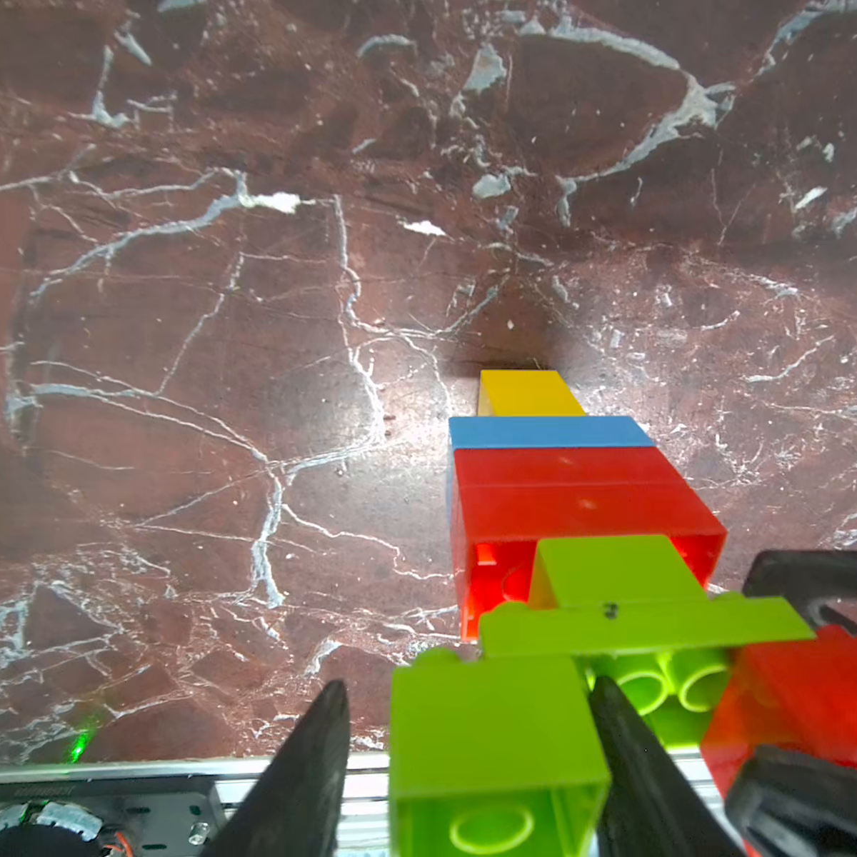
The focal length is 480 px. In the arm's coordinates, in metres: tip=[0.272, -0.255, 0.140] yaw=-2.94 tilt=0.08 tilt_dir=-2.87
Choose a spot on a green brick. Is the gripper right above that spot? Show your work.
Green brick: pixel (494, 734)
Going straight down, the gripper lands at: (467, 698)
Error right in the image ≈ 0.004 m
Error up in the image ≈ 0.013 m, after correcting for the viewing angle (in raw pixels, the point is below the landing spot)
Image right, in the arm's axes = (cos(yaw), sin(yaw)) = (cos(-2.94), sin(-2.94)) = (-0.980, -0.200)
Image up, in the arm's axes = (-sin(yaw), cos(yaw)) = (0.200, -0.980)
Move = error right × image right + error up × image up = 0.004 × (-0.980, -0.200) + 0.013 × (0.200, -0.980) = (-0.001, -0.014) m
Goal = tip + move = (0.272, -0.255) + (-0.001, -0.014) = (0.271, -0.269) m
Distance to move = √((-0.001)² + (-0.014)²) = 0.014 m
Lined up (within 0.02 m)? 0.014 < 0.02, so yes
